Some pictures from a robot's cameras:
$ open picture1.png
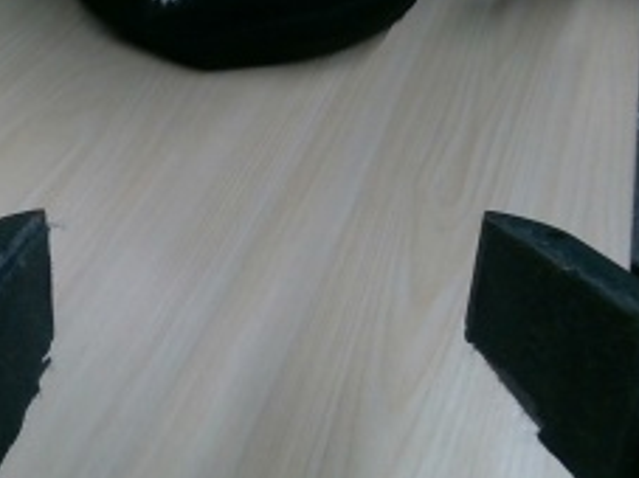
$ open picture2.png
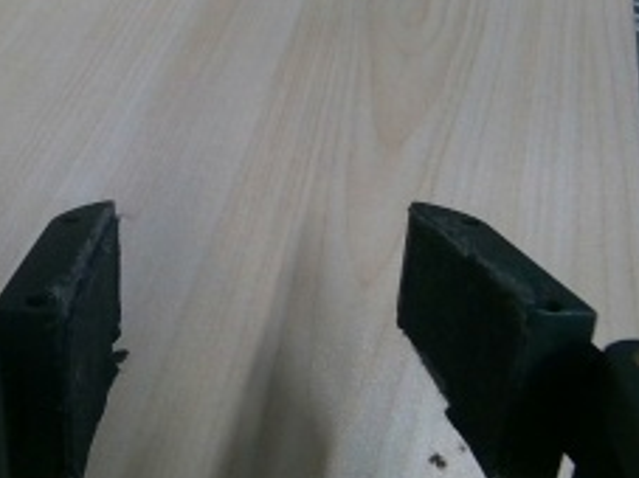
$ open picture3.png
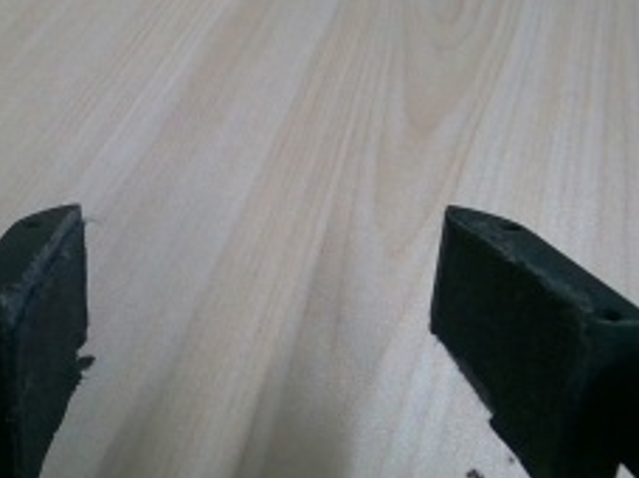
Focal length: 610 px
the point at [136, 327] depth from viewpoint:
13.3 cm.
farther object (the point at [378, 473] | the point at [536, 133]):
The point at [536, 133].
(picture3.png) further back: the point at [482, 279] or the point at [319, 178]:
The point at [319, 178].
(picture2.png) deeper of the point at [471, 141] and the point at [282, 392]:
The point at [471, 141].
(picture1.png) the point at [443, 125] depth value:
29.8 cm.
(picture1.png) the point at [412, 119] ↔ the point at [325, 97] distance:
4.2 cm.
